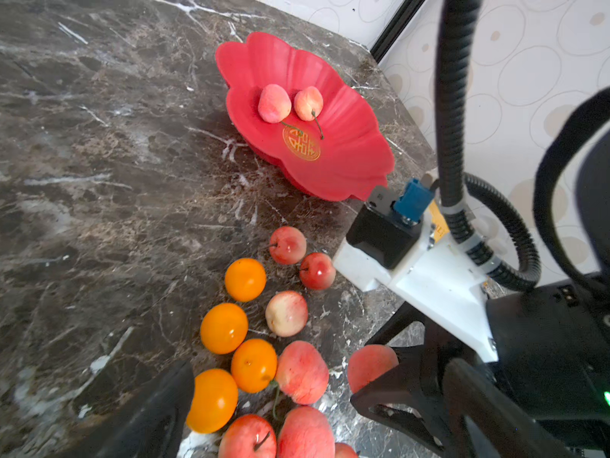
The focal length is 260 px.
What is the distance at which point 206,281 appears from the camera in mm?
218

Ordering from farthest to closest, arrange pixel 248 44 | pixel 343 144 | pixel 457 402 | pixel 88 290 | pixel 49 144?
1. pixel 343 144
2. pixel 248 44
3. pixel 49 144
4. pixel 88 290
5. pixel 457 402

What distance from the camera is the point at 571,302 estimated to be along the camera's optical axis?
0.371 feet

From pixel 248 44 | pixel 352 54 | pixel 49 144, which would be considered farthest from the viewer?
pixel 352 54

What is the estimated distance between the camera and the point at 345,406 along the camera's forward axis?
231 mm

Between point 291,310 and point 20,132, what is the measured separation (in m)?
0.24

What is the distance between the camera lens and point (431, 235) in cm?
13.2

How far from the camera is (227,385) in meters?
0.17

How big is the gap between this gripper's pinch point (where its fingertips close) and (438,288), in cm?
7.9

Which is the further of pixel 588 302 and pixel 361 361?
pixel 361 361

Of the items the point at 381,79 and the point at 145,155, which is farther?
the point at 381,79

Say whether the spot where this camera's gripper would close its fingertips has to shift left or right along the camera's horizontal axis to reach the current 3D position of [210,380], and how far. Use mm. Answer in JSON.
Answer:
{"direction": "left", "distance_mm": 65}

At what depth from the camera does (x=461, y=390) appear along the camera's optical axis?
0.08m

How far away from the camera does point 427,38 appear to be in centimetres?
64.4

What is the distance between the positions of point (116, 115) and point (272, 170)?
0.502 feet

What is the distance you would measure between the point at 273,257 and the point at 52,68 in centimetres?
24.5

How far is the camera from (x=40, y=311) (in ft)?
0.54

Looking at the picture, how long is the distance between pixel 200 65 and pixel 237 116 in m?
0.13

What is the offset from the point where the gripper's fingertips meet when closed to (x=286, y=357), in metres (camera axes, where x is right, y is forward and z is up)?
(-0.018, 0.098, -0.040)

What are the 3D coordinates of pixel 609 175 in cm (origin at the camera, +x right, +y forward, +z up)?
(8.6, 6.8, 1.4)

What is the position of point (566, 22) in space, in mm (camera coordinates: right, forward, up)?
(498, 460, 367)

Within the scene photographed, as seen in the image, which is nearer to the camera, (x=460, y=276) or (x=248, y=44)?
(x=460, y=276)

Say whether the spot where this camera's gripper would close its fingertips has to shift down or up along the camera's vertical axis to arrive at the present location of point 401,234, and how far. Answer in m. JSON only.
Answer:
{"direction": "up", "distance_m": 0.048}

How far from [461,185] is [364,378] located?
0.14m

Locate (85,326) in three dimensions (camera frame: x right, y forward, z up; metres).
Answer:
(-0.139, 0.170, -0.058)

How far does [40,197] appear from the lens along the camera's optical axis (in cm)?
18.8

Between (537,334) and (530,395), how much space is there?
2.7 cm
